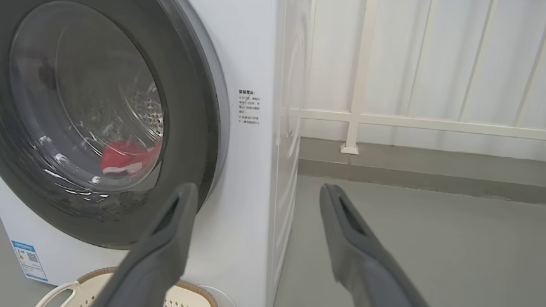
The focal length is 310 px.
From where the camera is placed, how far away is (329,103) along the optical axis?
4.188 feet

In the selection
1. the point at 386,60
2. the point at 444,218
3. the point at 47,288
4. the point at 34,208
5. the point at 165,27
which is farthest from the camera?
the point at 386,60

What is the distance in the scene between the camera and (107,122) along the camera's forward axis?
570 mm

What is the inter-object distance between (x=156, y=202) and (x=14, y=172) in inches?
11.16

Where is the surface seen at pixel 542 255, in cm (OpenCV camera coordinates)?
(72.6, 27.6, 88.0)

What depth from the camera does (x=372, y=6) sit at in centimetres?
105.1

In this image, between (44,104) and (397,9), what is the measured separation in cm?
113.6

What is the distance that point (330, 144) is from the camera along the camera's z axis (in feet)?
4.446

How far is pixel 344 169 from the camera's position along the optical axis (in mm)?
1222

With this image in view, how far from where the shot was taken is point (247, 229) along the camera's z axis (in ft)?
1.608

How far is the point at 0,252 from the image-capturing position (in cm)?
76.6

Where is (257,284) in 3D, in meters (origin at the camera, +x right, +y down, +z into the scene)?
(-0.027, 0.222, 0.532)

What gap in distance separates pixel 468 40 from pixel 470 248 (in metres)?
0.723

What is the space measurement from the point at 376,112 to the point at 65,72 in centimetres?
109.4

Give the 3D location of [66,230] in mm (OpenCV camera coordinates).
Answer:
(-369, 139, 525)

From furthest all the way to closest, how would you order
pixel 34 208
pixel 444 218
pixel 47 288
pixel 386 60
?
pixel 386 60
pixel 444 218
pixel 47 288
pixel 34 208

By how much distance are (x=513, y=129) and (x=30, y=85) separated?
4.802 feet

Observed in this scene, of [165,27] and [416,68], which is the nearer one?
[165,27]

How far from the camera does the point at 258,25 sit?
367 millimetres

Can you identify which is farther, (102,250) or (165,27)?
(102,250)

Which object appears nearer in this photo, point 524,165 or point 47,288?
point 47,288

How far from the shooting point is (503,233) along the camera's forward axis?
38.17 inches

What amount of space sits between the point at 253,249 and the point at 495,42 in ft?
3.800
